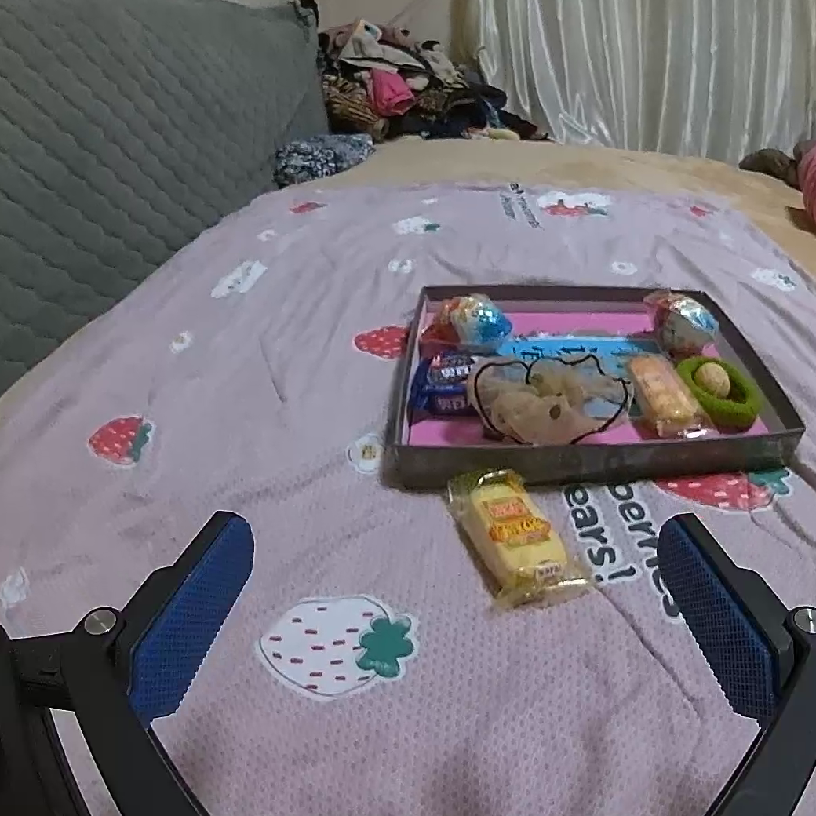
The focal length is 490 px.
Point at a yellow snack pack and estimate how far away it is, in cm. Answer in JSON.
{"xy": [530, 566], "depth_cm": 23.1}
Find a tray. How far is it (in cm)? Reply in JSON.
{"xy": [420, 460], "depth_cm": 30.5}
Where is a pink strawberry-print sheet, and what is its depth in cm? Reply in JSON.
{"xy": [569, 729], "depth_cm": 17.2}
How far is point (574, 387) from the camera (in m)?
0.320
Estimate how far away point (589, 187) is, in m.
0.911
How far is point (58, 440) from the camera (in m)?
0.305
